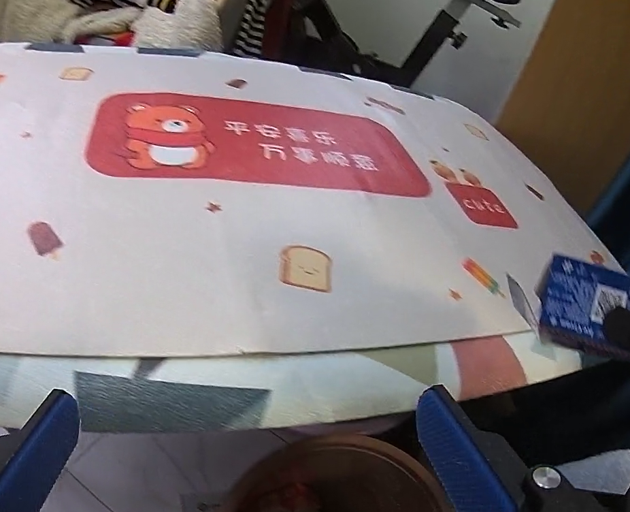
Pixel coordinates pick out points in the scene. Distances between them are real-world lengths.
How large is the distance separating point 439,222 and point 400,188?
0.060 metres

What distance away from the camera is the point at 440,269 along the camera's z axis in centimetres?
37.7

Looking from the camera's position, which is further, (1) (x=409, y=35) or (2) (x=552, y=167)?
(1) (x=409, y=35)

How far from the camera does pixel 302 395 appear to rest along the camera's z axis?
10.02 inches

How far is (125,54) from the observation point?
1.727ft

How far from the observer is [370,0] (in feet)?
4.174

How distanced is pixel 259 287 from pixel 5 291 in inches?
7.10

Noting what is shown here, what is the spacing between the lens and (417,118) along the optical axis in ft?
2.085

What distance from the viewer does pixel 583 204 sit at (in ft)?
2.576

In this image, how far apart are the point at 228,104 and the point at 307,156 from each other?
0.130m

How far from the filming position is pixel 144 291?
10.31 inches

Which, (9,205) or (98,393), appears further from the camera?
(9,205)

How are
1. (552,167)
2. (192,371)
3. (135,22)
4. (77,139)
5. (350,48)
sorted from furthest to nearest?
1. (350,48)
2. (552,167)
3. (135,22)
4. (77,139)
5. (192,371)

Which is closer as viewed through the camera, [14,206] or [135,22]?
[14,206]

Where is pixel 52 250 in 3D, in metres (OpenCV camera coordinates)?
(-0.186, -0.005, 0.258)

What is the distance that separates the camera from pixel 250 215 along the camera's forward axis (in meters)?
0.347

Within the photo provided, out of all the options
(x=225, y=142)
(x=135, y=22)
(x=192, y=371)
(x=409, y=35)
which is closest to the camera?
(x=192, y=371)

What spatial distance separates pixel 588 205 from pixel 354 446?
74.6 cm

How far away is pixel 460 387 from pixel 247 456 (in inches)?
19.71

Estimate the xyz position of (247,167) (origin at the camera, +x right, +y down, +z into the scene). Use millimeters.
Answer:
(-63, -85, 395)

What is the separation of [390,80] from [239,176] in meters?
0.939

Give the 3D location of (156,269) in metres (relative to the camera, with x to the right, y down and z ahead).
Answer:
(-0.110, 0.009, 0.278)

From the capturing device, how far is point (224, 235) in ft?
1.054
